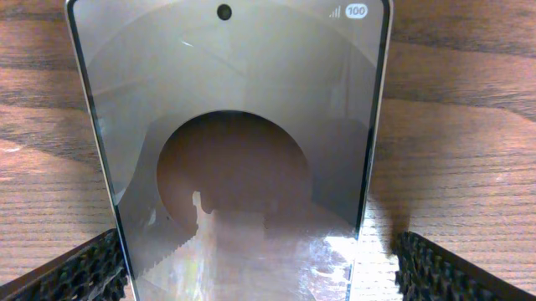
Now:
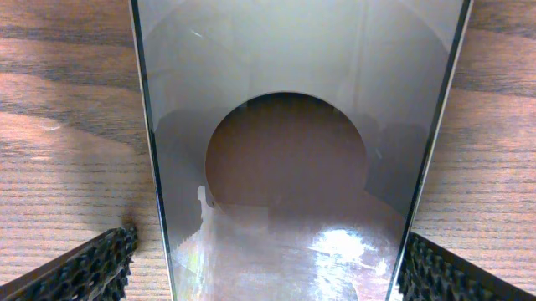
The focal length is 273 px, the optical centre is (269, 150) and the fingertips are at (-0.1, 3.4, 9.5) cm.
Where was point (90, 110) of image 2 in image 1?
[47, 132]
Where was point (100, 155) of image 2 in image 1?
[61, 174]
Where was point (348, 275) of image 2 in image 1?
[306, 283]
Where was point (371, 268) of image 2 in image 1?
[327, 276]
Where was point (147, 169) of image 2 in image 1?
[104, 186]
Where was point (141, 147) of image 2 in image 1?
[98, 165]
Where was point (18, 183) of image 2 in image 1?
out of view
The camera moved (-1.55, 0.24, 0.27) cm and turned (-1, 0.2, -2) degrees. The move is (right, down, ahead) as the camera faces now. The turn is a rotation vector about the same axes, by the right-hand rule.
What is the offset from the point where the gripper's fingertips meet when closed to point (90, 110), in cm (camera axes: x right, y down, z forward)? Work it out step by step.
Match in image 1: (47, 132)
Lens distortion: small
Without the rotation = (47, 132) rotated by (1, -0.2, 2) degrees = (46, 119)
Shift in x = 46 - 90 = -44 px
Pixels from centre = 46 - 269 = -223 px
Depth = (focal length · move right - pixels from centre · move ahead) / shift = (273 · (-1.55) - (-223) · 0.27) / (-44) = (-423.15 - (-60.21)) / (-44) = -362.94 / (-44) = 8.2 cm
Right of the camera = (x - centre x) · depth / focal length = (90 - 269) · 8.2 / 273 = -5.4 cm
Down from the camera = (y - centre y) · depth / focal length = (110 - 150) · 8.2 / 273 = -1.2 cm
Offset = (right, down, depth) - fingertips = (-5.4, -1.2, 8.2) - (-0.1, 3.4, 9.5) = (-5.3, -4.6, -1.3) cm
Between the fingers? no
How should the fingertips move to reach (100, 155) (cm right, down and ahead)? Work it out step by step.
Match in image 1: (61, 174)
Lens distortion: small
Without the rotation = (61, 174) rotated by (1, -0.2, 2) degrees = (59, 162)
Shift in x = 59 - 100 = -41 px
Pixels from centre = 59 - 269 = -210 px
Depth = (focal length · move right - pixels from centre · move ahead) / shift = (273 · (-1.55) - (-210) · 0.27) / (-41) = (-423.15 - (-56.7)) / (-41) = -366.45 / (-41) = 8.9 cm
Right of the camera = (x - centre x) · depth / focal length = (100 - 269) · 8.9 / 273 = -5.5 cm
Down from the camera = (y - centre y) · depth / focal length = (155 - 150) · 8.9 / 273 = 0.2 cm
Offset = (right, down, depth) - fingertips = (-5.5, 0.2, 8.9) - (-0.1, 3.4, 9.5) = (-5.4, -3.2, -0.6) cm
Between the fingers? no
